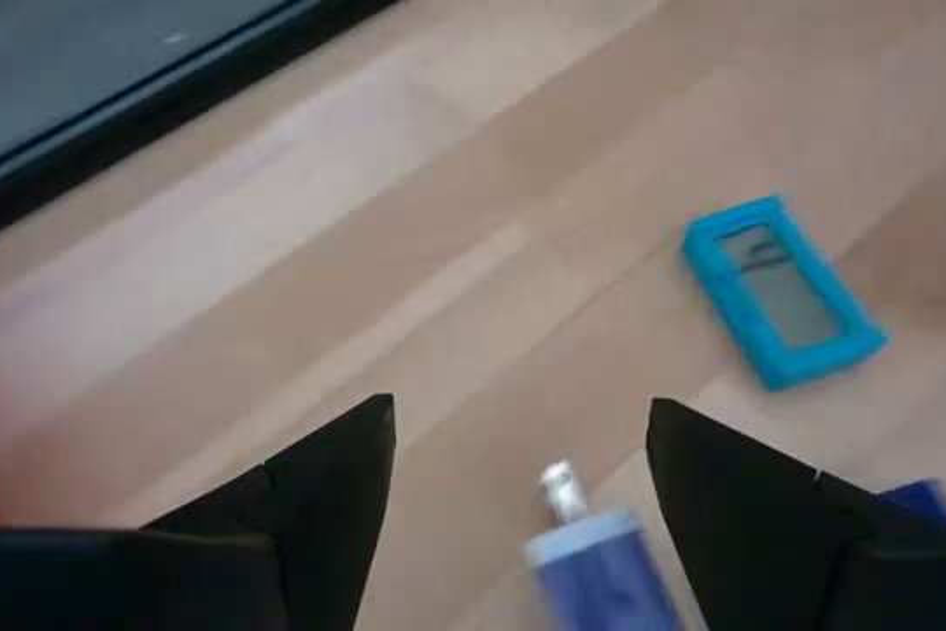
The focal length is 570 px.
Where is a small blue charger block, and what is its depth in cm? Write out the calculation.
Position in the image: (804, 332)
Opposite edges: (725, 210), (832, 371)
Span in the image = √((832 − 725)² + (371 − 210)²) = 193 px
Real span ≈ 6.2 cm
Distance from the camera = focal length × real span / span in the image = 570 × 6.2 / 193 = 18.3 cm
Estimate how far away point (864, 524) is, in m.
0.060
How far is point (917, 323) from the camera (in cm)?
18.8
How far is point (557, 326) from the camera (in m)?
0.197
